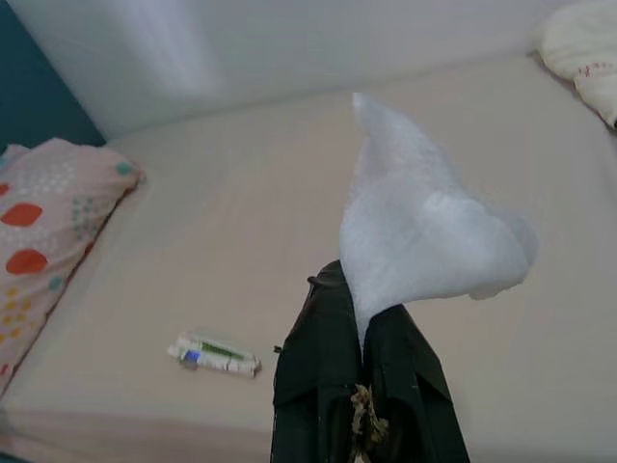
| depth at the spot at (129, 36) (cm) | 101.6 |
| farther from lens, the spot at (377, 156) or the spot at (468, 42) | spot at (468, 42) |
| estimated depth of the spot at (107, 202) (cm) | 84.7 |
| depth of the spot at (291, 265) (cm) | 58.1 |
